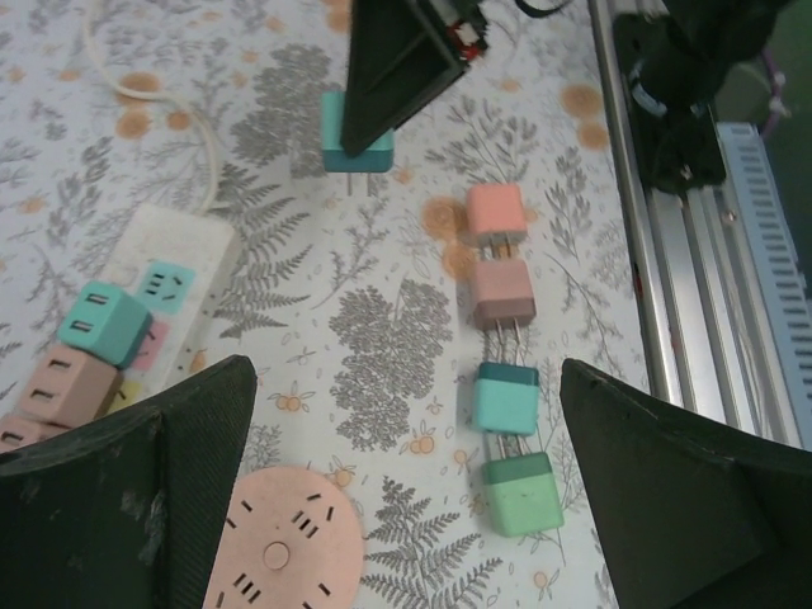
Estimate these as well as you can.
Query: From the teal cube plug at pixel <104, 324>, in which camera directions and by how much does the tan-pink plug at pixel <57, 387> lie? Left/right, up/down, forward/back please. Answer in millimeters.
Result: left 18, down 35 and back 14
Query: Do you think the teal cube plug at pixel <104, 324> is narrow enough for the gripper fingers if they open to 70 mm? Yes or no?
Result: yes
